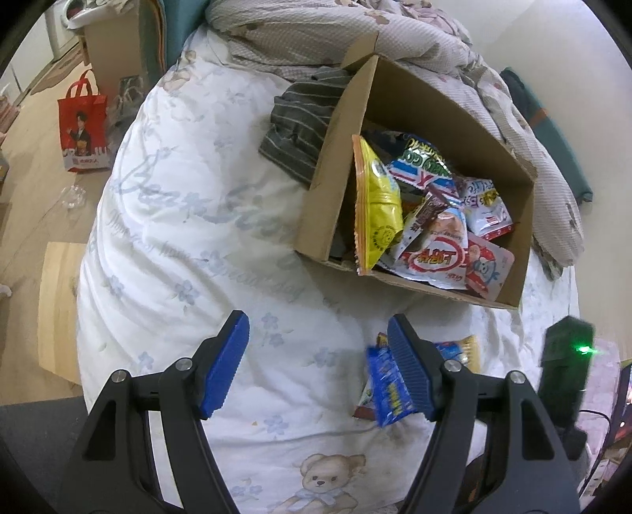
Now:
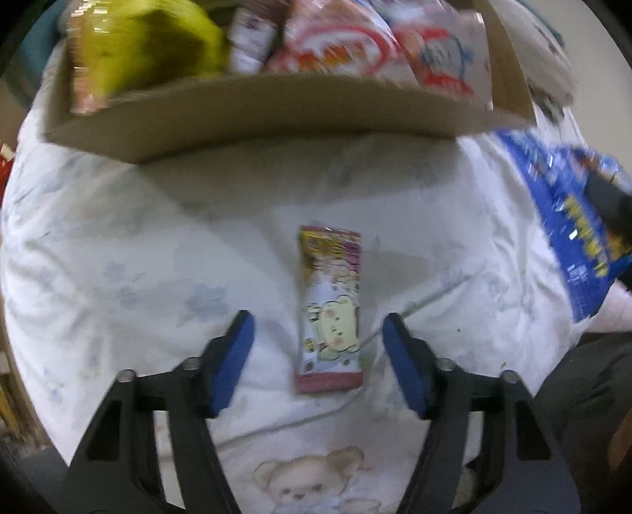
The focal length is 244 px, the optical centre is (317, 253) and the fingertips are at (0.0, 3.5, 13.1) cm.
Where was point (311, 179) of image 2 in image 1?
[392, 308]
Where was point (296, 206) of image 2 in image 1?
[381, 321]
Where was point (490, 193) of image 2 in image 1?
[477, 333]
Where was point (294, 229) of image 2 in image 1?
[377, 333]
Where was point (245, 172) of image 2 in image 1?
[362, 292]
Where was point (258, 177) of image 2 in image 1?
[368, 298]
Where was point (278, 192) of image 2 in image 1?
[375, 311]
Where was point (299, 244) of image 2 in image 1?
[377, 342]
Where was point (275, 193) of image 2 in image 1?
[373, 310]
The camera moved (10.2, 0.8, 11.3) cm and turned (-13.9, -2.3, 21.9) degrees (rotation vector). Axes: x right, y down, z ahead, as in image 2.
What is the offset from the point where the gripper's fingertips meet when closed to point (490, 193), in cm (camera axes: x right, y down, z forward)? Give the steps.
In image 1: (477, 333)
Lens distortion: too large to triangulate
Estimated depth ≈ 17.9 cm
Right of the camera ≈ 16.0 cm
Down from the camera ≈ -5.5 cm
Offset = (right, down, depth) − fingertips = (16.0, -5.5, 17.9) − (0.0, 3.5, 13.1) = (16.0, -9.0, 4.8) cm
Between the fingers? no
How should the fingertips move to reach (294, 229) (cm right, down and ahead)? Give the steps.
In image 1: (377, 333)
Lens distortion: too large to triangulate
Estimated depth ≈ 13.7 cm
Right of the camera = (x − centre x) × depth / focal length = (294 − 317) × 13.7 / 244 = -1.3 cm
Down from the camera = (y − centre y) × depth / focal length = (229 − 253) × 13.7 / 244 = -1.3 cm
Offset = (right, down, depth) − fingertips = (-1.3, -1.3, 13.7) − (0.0, 3.5, 13.1) = (-1.3, -4.8, 0.6) cm
Between the fingers? no
